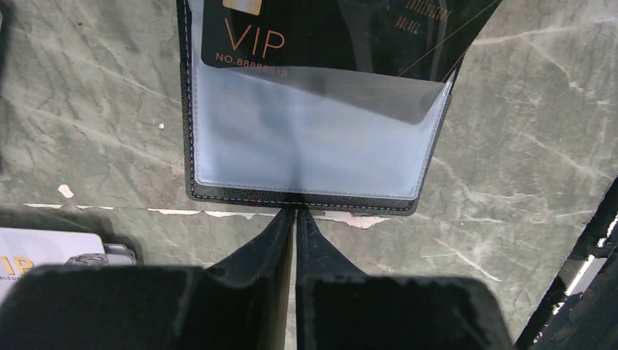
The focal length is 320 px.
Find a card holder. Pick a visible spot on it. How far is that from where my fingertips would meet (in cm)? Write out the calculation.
Where the fingertips would meet: at (295, 213), depth ~ 14.9 cm
Card holder: at (273, 158), depth ~ 12.7 cm
Forward = object depth - fingertip depth = 12.7 - 14.9 = -2.2 cm
Right of the fingertips ~ -0.8 cm
Down from the fingertips ~ -2.5 cm
Total distance = sqrt(forward**2 + right**2 + down**2) = sqrt((-2.2)**2 + (-0.8)**2 + (-2.5)**2) = 3.4 cm
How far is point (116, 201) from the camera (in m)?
0.15
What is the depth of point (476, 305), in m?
0.03
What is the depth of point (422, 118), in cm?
12.2
